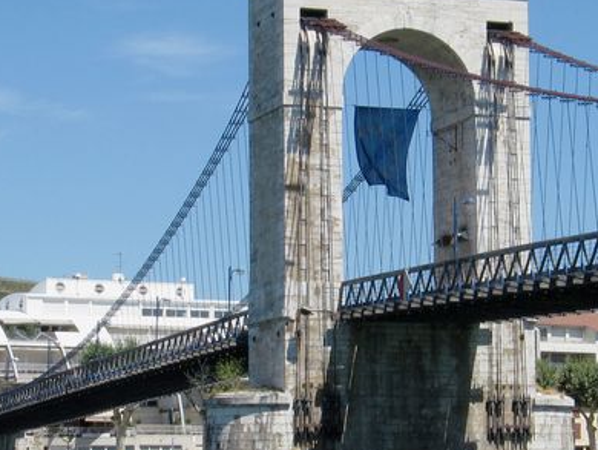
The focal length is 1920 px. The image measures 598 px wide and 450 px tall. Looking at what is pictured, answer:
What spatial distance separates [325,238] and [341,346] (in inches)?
126

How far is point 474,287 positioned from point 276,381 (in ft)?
27.1

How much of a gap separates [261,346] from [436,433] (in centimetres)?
584

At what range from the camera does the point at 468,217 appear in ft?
190

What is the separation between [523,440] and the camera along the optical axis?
57635 mm

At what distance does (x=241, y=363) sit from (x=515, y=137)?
11.7 metres

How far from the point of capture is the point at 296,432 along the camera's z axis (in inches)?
2191

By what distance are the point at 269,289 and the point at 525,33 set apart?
11.2 meters

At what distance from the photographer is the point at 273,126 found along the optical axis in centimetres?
5701

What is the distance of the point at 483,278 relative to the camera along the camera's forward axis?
55215 mm

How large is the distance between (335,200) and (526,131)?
21.4 feet

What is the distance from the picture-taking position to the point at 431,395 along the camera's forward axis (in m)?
56.8

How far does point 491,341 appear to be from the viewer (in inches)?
2269

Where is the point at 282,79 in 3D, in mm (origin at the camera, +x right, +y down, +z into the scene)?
(-471, -4264, 56422)

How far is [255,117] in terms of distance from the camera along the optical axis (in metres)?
58.2

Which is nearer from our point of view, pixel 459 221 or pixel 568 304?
pixel 568 304

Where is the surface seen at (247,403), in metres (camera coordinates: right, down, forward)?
(-1.48, 5.11, 55.09)

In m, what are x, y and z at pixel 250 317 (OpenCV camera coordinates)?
(-1.47, 2.80, 58.46)

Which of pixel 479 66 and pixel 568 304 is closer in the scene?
pixel 568 304

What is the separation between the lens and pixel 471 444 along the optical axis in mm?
57178
